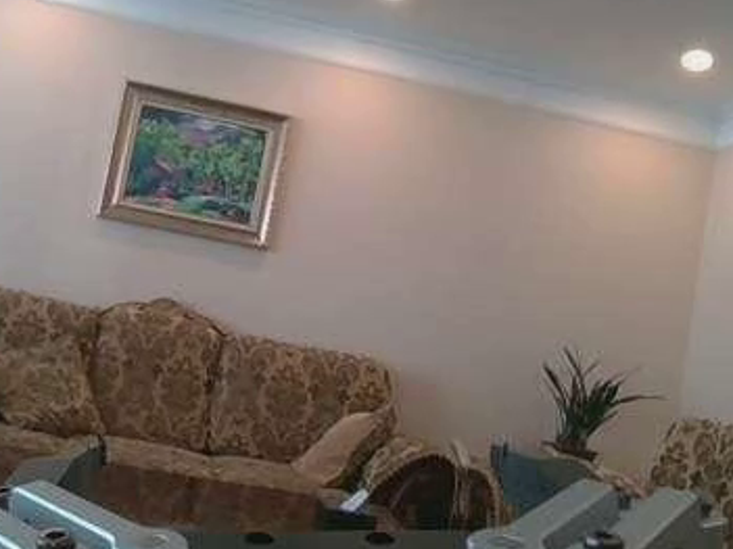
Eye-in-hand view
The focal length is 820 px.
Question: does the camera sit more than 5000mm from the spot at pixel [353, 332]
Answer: nope

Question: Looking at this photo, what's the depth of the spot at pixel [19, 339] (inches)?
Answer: roughly 120.8in

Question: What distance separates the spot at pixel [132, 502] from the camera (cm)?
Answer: roughly 184.2cm

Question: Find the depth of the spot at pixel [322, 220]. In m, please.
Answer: roughly 3.742m

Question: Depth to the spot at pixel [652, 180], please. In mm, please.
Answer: roughly 4197mm

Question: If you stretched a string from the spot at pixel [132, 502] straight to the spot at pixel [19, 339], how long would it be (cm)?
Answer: roughly 150.1cm

